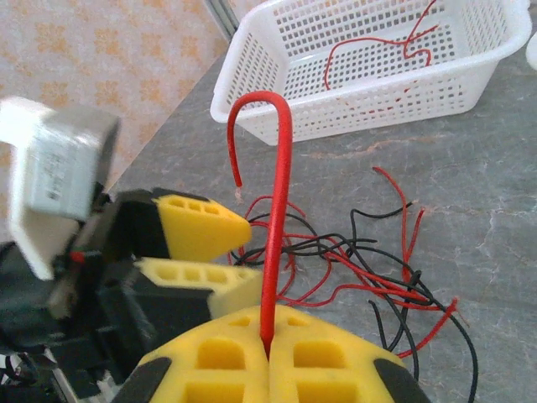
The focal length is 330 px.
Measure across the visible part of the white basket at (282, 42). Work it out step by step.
True size: about 33.1 cm
Edge pixels: (221, 70), (492, 70)
Apparent size = 492 - 221 = 271 px
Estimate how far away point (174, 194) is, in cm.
22.2
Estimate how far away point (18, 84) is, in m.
0.552
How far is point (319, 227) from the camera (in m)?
0.393
